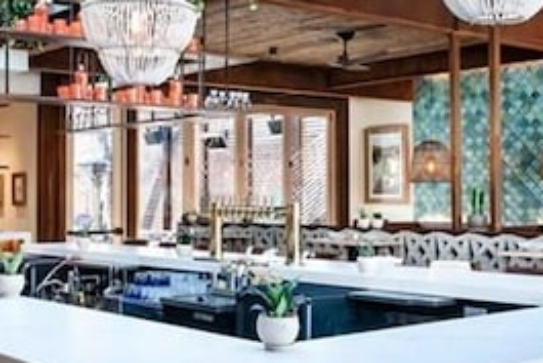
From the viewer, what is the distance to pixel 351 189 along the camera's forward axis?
1172cm

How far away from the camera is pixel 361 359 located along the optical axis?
88.1 inches

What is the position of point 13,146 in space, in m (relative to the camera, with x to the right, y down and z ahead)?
(-3.38, -0.46, 11.69)

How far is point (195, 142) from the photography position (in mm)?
12087

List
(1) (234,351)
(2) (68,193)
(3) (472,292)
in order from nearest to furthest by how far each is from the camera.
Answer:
1. (1) (234,351)
2. (3) (472,292)
3. (2) (68,193)

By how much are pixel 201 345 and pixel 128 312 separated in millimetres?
2069

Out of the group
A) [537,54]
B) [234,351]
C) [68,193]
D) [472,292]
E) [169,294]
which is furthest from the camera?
[68,193]

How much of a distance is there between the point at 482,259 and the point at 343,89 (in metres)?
4.33

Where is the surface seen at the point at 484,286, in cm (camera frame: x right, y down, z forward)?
(95, 46, 392)

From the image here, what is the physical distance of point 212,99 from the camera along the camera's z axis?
23.2 ft

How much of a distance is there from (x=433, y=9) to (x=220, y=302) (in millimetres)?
3673

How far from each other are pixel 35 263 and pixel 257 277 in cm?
302

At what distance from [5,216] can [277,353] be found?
9.94 m

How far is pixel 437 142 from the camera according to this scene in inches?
400

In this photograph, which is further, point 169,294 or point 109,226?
point 109,226

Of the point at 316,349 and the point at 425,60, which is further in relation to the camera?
the point at 425,60

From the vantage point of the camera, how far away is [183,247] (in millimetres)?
5974

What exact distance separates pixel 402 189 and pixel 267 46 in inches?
123

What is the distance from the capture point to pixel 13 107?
11719 mm

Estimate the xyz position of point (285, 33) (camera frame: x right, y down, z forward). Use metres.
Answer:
(0.14, -1.42, 8.52)

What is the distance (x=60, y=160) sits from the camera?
35.8 ft

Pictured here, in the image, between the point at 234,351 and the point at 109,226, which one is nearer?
the point at 234,351

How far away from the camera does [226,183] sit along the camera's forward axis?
12285 millimetres
